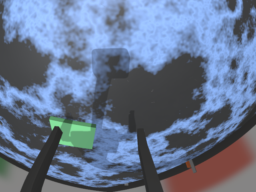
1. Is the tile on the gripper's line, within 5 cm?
No.
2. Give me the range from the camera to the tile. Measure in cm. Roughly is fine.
17 cm.
